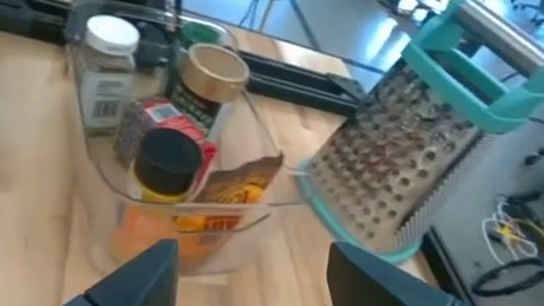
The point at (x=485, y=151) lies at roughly 423 millimetres from the camera.
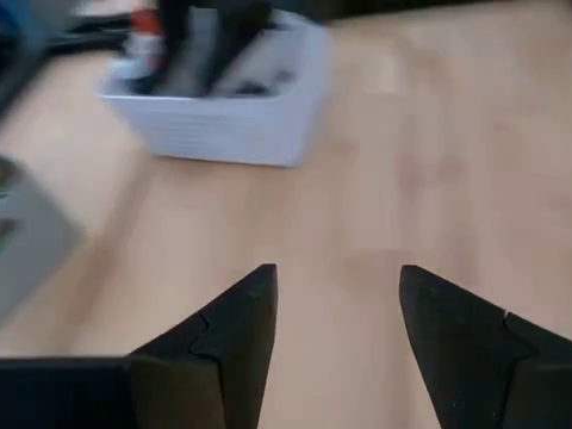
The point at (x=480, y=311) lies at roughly 73 millimetres from the camera.
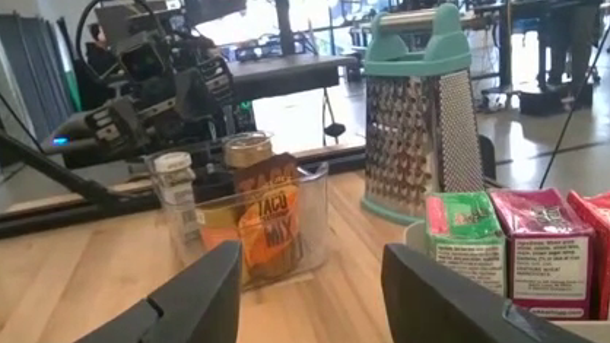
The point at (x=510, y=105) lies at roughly 4592 millimetres from the camera.
